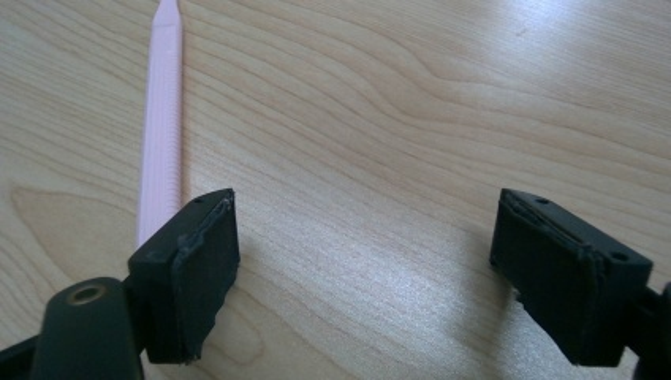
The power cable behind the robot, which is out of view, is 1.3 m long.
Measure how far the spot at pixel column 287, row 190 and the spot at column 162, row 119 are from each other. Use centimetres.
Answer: ~5.8 centimetres
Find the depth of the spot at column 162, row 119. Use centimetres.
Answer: ~13.0 centimetres
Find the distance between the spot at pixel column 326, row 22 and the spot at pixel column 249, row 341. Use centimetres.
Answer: ~13.6 centimetres
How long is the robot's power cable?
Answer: The power cable is 1.3 m long.
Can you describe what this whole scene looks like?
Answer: A dark gripper with two jaws is held over a light wood-grain surface. A long, slim pale pink object with a tapered end lies on the left, partly hidden behind the left jaw. Light reflects off the surface, and the rest of it in view is bare.
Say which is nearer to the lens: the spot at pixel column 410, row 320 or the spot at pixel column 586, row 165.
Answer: the spot at pixel column 410, row 320
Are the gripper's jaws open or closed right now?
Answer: They are open.
